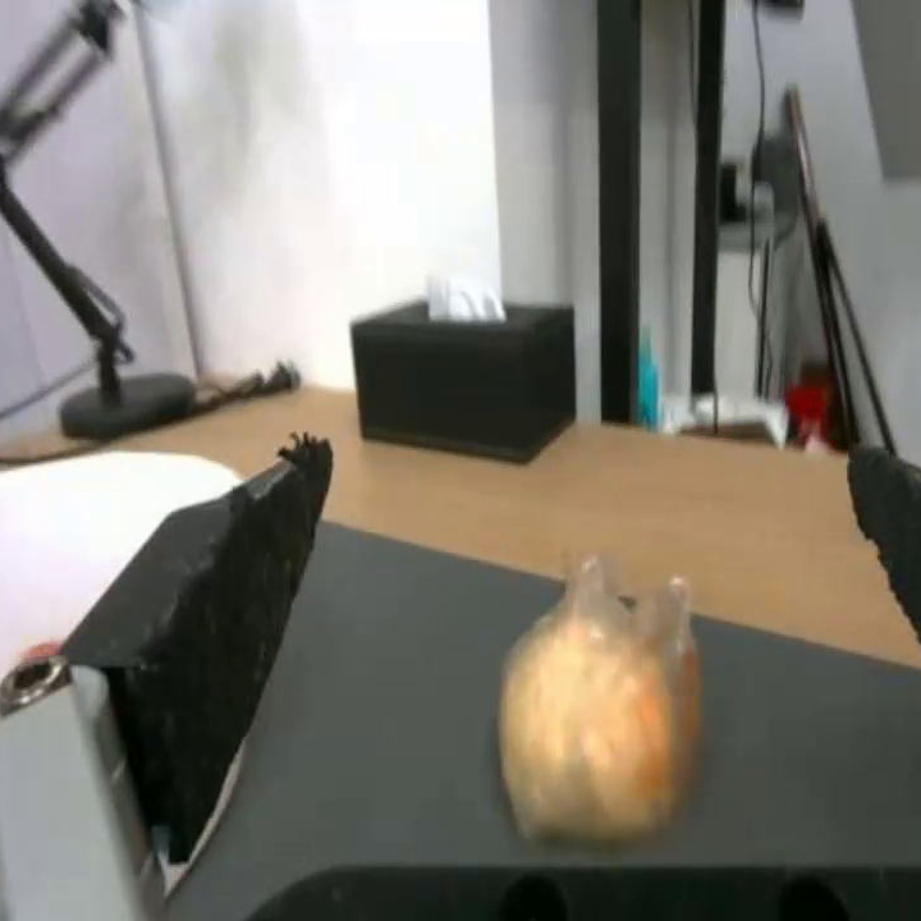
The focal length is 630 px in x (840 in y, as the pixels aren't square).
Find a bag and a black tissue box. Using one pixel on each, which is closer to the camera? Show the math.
Bag: pixel (601, 688), depth ≈ 24.3 cm
Black tissue box: pixel (470, 388), depth ≈ 59.7 cm
Compare the depths: 24.3 < 59.7
Closer to the camera: bag
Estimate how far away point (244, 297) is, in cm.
87.8
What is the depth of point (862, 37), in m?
1.529
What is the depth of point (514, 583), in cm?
41.9
